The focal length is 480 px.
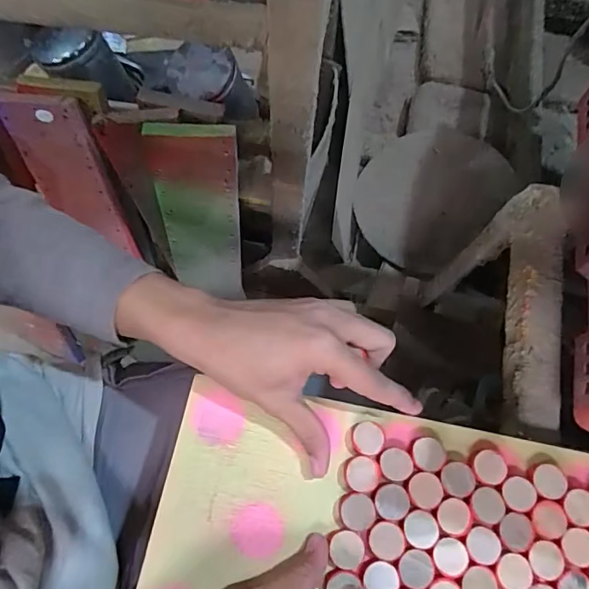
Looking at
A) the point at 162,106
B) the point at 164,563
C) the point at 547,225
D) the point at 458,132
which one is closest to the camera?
the point at 164,563

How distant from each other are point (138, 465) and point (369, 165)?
0.81m

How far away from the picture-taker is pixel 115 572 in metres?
0.37

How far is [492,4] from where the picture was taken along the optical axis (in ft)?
3.79

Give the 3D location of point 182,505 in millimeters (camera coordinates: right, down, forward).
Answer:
(-73, 138, 313)

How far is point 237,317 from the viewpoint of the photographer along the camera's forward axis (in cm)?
29.7

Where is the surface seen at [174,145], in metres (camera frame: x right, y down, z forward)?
(-0.120, -0.148, 0.477)

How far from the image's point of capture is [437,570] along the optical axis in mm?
291

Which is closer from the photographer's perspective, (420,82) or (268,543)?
(268,543)

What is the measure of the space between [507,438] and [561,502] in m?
0.05

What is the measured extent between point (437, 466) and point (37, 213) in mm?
331

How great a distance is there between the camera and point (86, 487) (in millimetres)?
395

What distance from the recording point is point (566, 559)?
293 mm

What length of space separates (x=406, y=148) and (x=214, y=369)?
852 mm

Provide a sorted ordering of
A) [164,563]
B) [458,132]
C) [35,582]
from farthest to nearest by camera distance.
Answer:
[458,132]
[35,582]
[164,563]

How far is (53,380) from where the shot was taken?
1.495ft

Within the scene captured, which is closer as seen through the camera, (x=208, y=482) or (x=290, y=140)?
(x=208, y=482)

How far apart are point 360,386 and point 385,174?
2.587ft

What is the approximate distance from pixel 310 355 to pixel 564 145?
42.77 inches

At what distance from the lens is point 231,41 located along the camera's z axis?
1.270 ft

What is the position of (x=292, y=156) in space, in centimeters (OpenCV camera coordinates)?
(-0.2, -15.0, 51.7)

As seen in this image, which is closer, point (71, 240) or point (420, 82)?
point (71, 240)

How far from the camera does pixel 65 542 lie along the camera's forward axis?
36.8 cm
